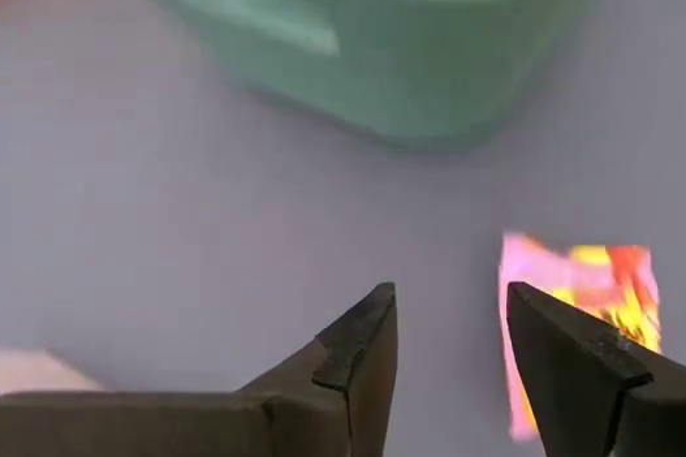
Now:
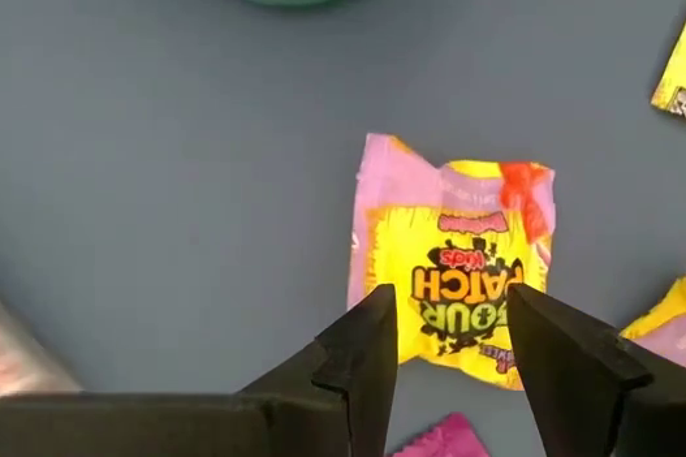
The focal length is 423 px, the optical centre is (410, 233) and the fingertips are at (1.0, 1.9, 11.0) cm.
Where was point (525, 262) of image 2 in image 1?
[642, 329]
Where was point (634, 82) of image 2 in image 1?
out of view
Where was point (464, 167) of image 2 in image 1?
[581, 253]
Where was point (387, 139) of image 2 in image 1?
[519, 235]
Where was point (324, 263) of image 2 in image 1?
[476, 336]
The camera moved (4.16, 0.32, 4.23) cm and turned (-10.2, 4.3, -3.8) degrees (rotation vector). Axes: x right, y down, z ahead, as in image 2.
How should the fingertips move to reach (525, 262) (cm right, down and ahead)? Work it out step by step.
In image 1: (642, 329)
Lens distortion: small
With the camera's turn undone = (642, 329) rotated by (10.2, -4.3, 3.8) degrees = (593, 263)
Parallax in x = 593 − 525 = 68 px
Pixels from centre = 593 − 410 = 183 px
Depth = (focal length × move right − pixels from centre × move ahead) / parallax = (423 × 4.16 − 183 × 4.23) / 68 = (1759.68 − 774.09) / 68 = 985.59 / 68 = 14.5 cm
Right of the camera = (x − centre x) × depth / focal length = (525 − 410) × 14.5 / 423 = 3.9 cm
Down from the camera = (y − centre y) × depth / focal length = (262 − 233) × 14.5 / 423 = 1.0 cm
From the fingertips = (right, down, depth) − fingertips = (3.9, 1.0, 14.5) − (1.0, 1.9, 11.0) = (2.9, -0.9, 3.5) cm
Between the fingers? no
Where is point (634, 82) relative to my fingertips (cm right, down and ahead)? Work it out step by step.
In image 1: out of view, so can't triangulate
Depth by eye ≈ 15.7 cm
Right of the camera = (x − centre x) × depth / focal length = (634 − 410) × 15.7 / 423 = 8.3 cm
Down from the camera = (y − centre y) × depth / focal length = (82 − 233) × 15.7 / 423 = -5.6 cm
From the fingertips = (right, down, depth) − fingertips = (8.3, -5.6, 15.7) − (1.0, 1.9, 11.0) = (7.3, -7.5, 4.7) cm
Between the fingers? no
